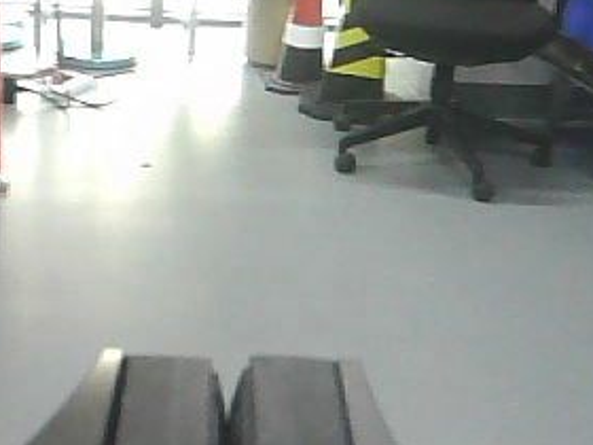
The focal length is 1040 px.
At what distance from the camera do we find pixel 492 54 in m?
2.553

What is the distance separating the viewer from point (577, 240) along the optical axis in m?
2.479

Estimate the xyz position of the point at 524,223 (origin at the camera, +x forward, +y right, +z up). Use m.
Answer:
(2.550, 0.541, 0.000)

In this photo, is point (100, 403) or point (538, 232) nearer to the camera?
point (100, 403)

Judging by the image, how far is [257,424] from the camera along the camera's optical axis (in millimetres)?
107

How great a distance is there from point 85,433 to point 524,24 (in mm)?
2587

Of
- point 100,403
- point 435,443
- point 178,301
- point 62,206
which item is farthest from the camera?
point 62,206

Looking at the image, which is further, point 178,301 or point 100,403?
point 178,301

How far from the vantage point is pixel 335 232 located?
2.408 metres

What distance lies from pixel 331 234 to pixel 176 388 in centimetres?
228.2

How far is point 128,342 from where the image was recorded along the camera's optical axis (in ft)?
6.102

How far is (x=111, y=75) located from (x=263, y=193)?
1.137 m

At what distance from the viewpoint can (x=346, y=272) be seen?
7.274 feet

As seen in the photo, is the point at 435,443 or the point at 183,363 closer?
the point at 183,363

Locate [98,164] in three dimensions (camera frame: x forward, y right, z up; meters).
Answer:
(2.686, -0.513, 0.153)

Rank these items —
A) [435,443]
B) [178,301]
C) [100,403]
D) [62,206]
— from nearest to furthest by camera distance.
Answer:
[100,403]
[435,443]
[178,301]
[62,206]

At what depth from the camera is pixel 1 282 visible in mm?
2025

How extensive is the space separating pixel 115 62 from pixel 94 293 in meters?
1.661

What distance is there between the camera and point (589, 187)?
2.827m

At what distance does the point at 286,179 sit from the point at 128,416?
2592 millimetres

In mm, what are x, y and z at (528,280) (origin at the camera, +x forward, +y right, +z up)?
(2255, 486, -121)

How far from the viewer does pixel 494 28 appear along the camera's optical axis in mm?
2525

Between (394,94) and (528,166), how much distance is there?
59.6 centimetres
